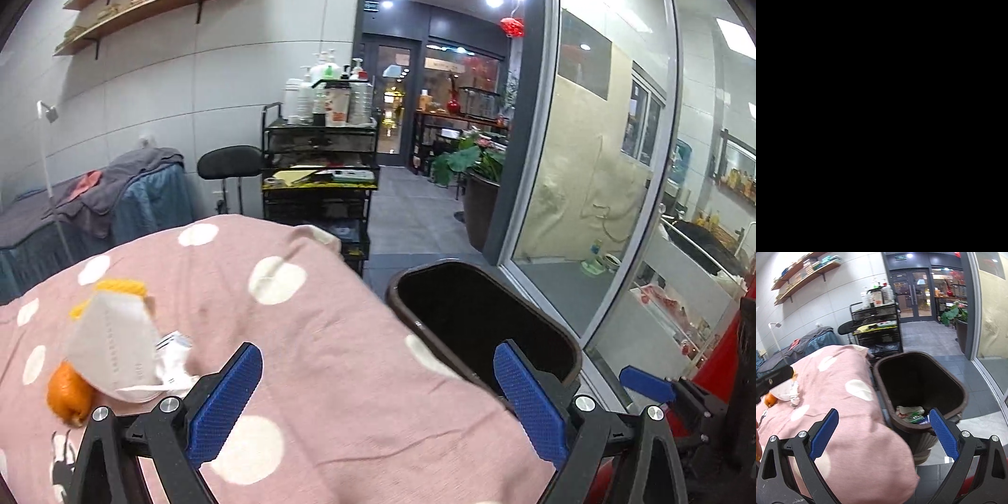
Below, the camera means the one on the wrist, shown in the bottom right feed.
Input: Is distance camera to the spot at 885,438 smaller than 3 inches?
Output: No.
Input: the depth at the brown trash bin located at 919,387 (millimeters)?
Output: It's 516 millimeters away.
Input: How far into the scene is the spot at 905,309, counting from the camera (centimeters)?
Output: It's 371.3 centimeters away.
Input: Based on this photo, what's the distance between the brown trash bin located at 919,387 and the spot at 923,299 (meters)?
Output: Roughly 4.155 meters in a straight line.
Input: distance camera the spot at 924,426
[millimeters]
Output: That's 206 millimeters.
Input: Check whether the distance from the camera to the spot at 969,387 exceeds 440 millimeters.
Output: Yes.
